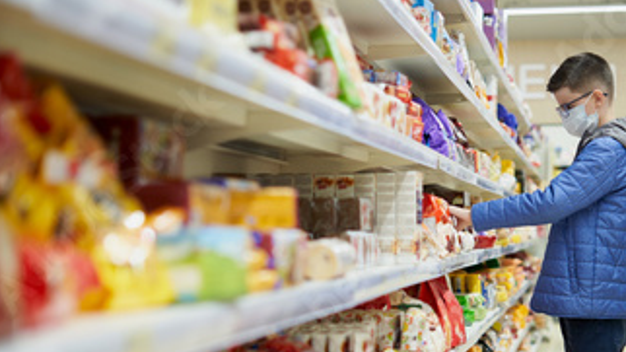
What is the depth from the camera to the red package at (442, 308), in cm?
331.8
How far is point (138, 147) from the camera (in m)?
1.380
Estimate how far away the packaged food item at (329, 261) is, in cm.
170.2
